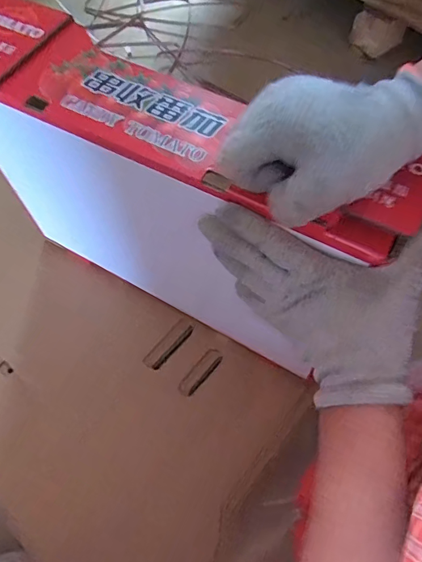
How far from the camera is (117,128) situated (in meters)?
0.315

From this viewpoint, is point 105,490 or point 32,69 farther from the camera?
point 105,490

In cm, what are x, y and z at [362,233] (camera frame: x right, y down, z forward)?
(9.1, -2.9, 26.8)

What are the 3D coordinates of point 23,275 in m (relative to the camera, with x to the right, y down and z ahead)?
(-0.244, -0.010, 0.596)

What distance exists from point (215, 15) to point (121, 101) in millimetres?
948

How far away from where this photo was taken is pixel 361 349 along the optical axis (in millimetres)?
262

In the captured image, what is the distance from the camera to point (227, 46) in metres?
1.025

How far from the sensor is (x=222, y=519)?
484mm

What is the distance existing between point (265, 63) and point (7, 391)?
2.946 feet

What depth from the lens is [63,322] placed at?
1.860ft

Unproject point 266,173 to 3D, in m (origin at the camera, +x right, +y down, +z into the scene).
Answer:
(0.032, -0.062, 0.254)

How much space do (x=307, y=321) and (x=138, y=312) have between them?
0.308m

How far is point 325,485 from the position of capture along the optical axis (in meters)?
0.255

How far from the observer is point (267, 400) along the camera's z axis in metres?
0.523

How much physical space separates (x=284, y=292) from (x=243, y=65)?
907mm

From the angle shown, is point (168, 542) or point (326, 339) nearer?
point (326, 339)

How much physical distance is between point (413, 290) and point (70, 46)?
0.317 metres

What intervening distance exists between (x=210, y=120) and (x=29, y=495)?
0.415 meters

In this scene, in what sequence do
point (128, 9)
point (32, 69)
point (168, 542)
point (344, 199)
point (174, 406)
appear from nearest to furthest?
1. point (344, 199)
2. point (32, 69)
3. point (168, 542)
4. point (174, 406)
5. point (128, 9)

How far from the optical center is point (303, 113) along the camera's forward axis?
232mm

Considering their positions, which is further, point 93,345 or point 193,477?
point 93,345

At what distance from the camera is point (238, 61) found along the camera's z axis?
1036mm

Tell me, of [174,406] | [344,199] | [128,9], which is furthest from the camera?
[128,9]
